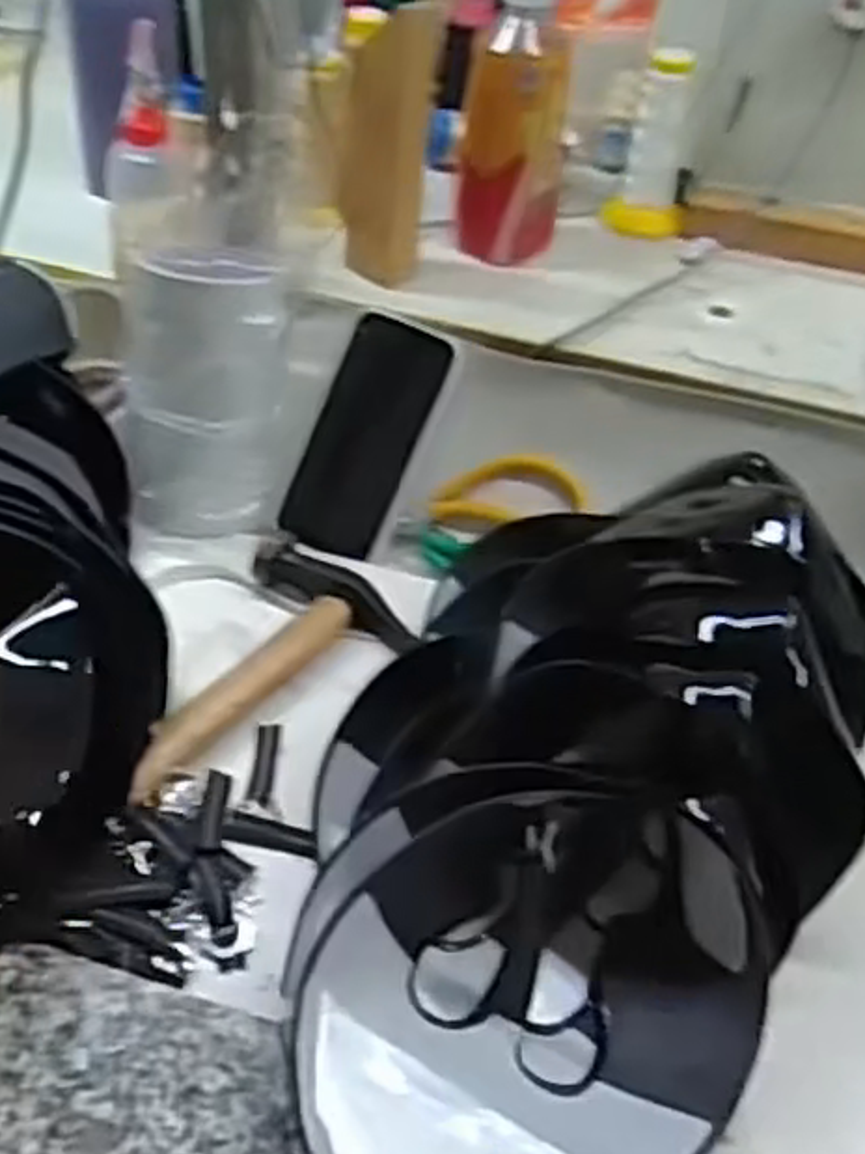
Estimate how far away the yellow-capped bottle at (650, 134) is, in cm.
87.3
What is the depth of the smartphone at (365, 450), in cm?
81.4
